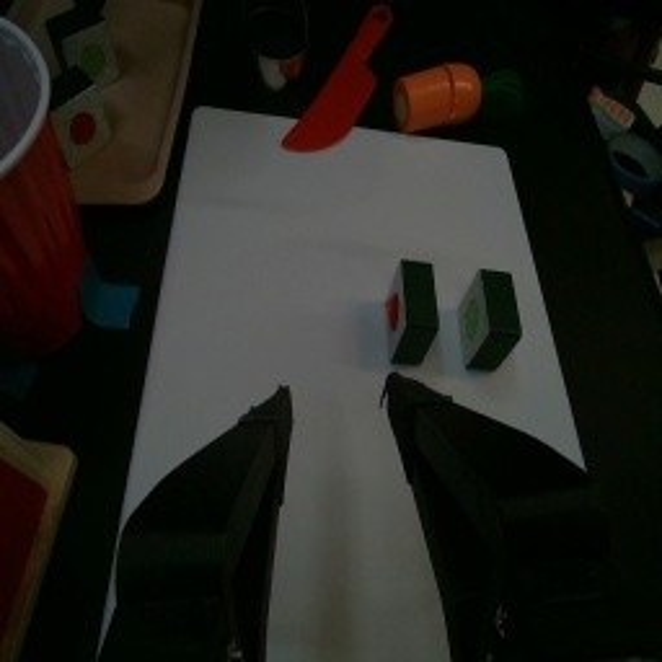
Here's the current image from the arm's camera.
From the viewpoint of this photo, the orange toy located at x=440, y=96 is thirty-one centimetres away.
The spot at pixel x=544, y=412 is farther from the camera than the spot at pixel x=21, y=598 by seven centimetres.
In this photo, of the spot at pixel x=133, y=492 and the spot at pixel x=479, y=358, the one closer to the camera is the spot at pixel x=133, y=492.
The estimated depth of the spot at pixel x=363, y=277 from the camera is twenty-seven centimetres.
The spot at pixel x=133, y=492 and the orange toy located at x=440, y=96 are thirty centimetres apart.
Depth-wise, of the spot at pixel x=386, y=280 and the spot at pixel x=515, y=513, the nearer is the spot at pixel x=515, y=513.
